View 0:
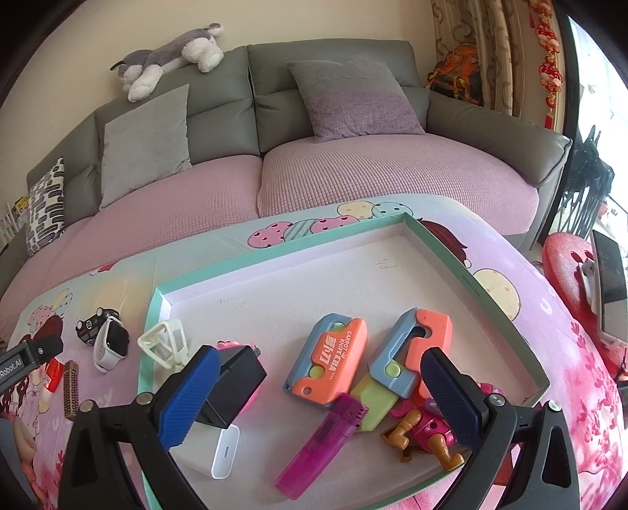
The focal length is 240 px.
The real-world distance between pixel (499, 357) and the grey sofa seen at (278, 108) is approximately 94.3 centimetres.
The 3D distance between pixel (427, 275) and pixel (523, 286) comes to 11.8 centimetres.
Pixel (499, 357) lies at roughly 15.1 centimetres from the camera.
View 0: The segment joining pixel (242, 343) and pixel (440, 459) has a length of 17.4 centimetres.
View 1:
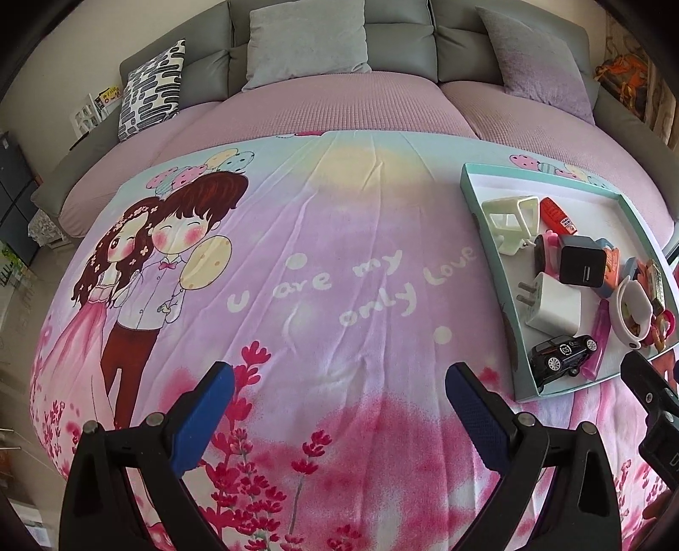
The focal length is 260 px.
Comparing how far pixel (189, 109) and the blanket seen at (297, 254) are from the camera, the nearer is the blanket seen at (297, 254).
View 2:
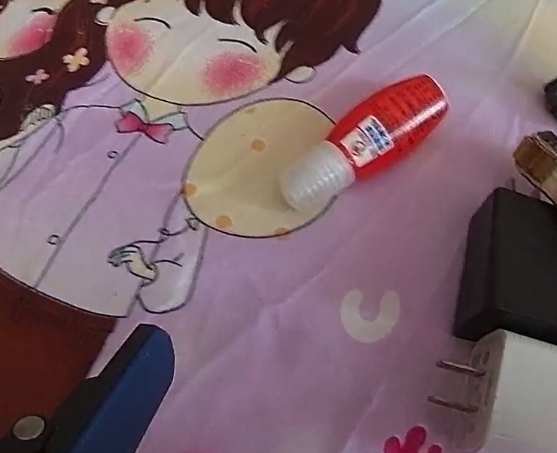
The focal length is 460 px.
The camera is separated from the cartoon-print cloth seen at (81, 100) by 19.6 centimetres.
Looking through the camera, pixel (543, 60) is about 20.8 centimetres away.
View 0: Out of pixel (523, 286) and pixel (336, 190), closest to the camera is pixel (523, 286).
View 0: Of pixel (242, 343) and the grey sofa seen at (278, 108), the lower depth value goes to pixel (242, 343).
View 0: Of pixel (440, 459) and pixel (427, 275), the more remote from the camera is pixel (427, 275).
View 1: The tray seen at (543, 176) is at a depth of 21.4 centimetres.
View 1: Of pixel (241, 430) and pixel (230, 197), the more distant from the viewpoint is pixel (230, 197).
